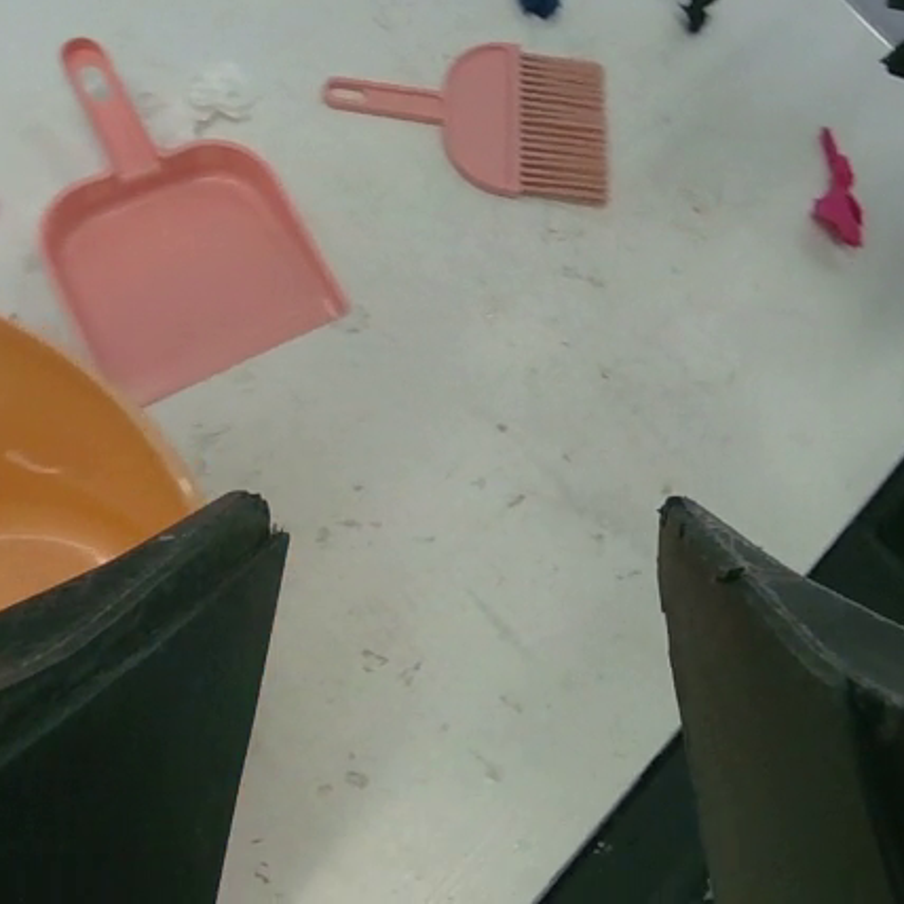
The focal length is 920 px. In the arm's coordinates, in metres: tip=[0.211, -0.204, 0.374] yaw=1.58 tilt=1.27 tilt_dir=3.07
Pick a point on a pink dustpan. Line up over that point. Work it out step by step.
Pink dustpan: pixel (197, 281)
Spot straight below the gripper: (316, 685)
Gap right in the picture ~ -0.088 m
Gap up in the picture ~ 0.224 m
Picture right, in the arm's axes = (cos(yaw), sin(yaw)) = (cos(1.58), sin(1.58)) = (-0.009, 1.000)
Picture up, in the arm's axes = (-sin(yaw), cos(yaw)) = (-1.000, -0.009)
Move = gap right * picture right + gap up * picture up = -0.088 * (-0.009, 1.000) + 0.224 * (-1.000, -0.009) = (-0.223, -0.090) m
New position = tip + move = (0.211, -0.204) + (-0.223, -0.090) = (-0.012, -0.294) m
Distance to move = sqrt((-0.223)**2 + (-0.090)**2) = 0.240 m
Lined up already (within 0.02 m)? 0.240 >= 0.02, so no
